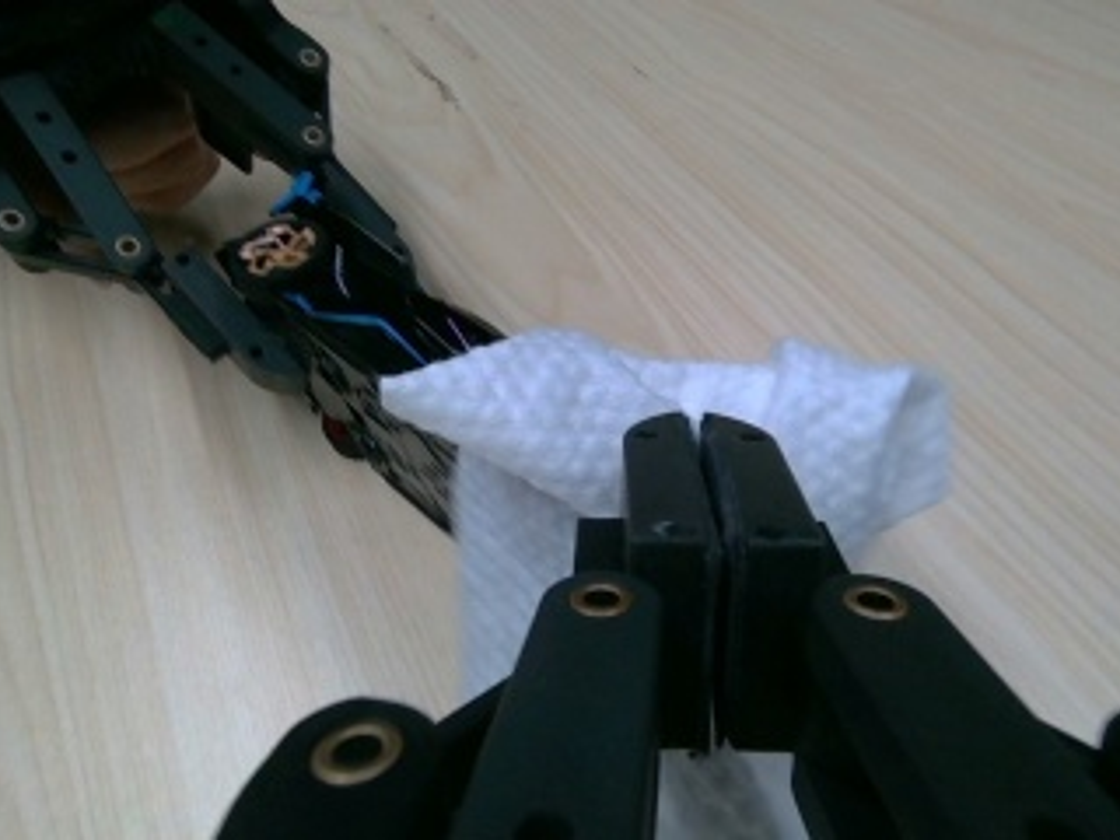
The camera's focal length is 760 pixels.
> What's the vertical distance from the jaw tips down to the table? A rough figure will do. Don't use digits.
Seven centimetres
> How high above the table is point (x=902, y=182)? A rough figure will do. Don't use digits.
Zero centimetres
